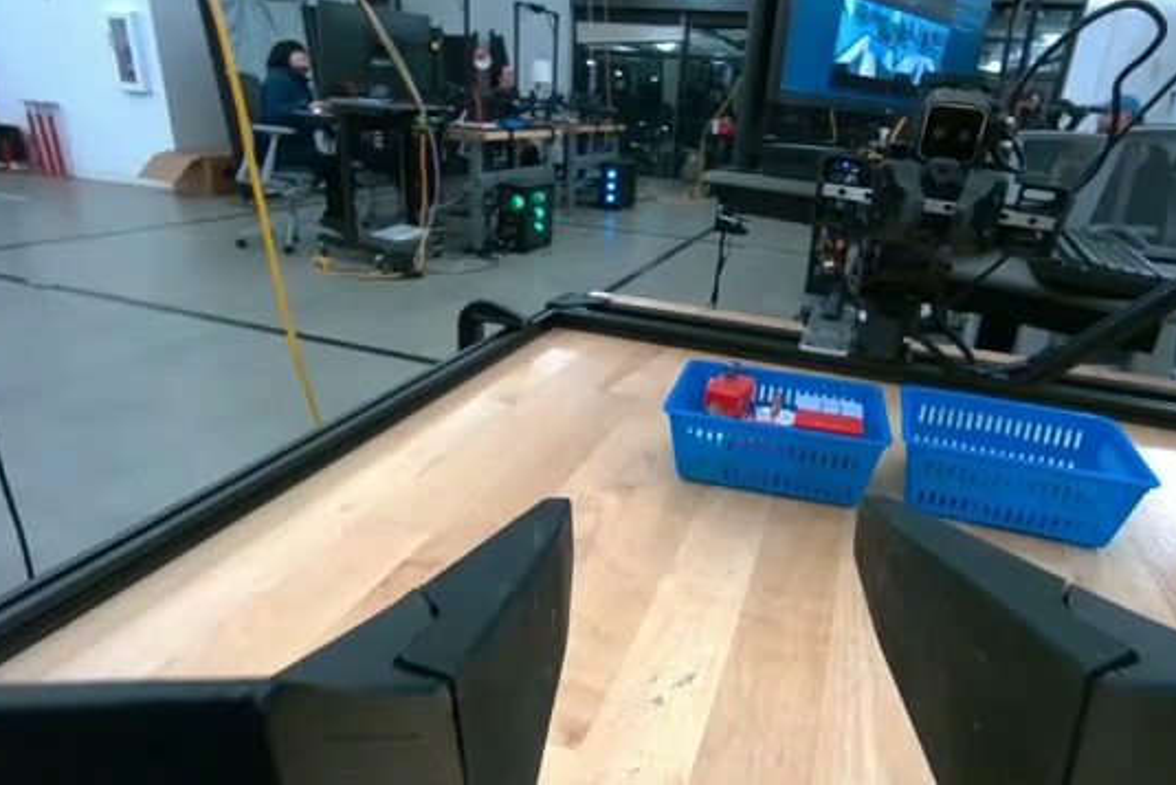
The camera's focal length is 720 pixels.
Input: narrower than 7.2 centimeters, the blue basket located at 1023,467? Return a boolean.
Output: False
